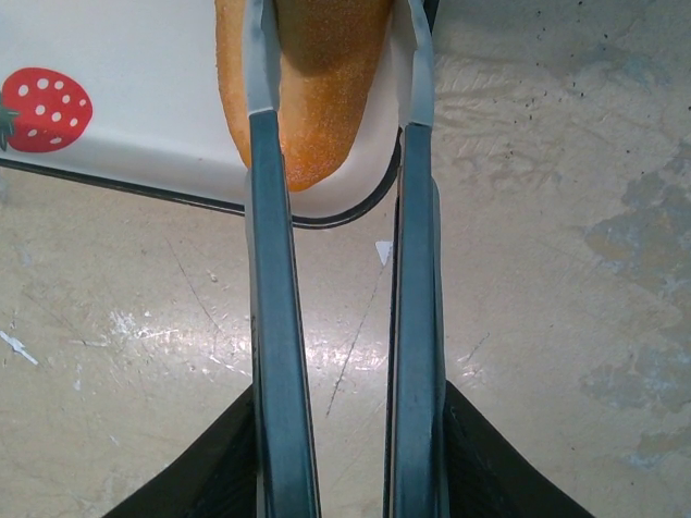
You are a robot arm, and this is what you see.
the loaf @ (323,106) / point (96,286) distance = 187 mm.
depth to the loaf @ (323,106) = 154 mm.
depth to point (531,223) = 219 mm.
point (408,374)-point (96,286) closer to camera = Point (408,374).
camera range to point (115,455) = 284 mm.
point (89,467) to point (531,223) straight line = 322 mm.
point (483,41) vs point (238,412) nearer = Point (238,412).
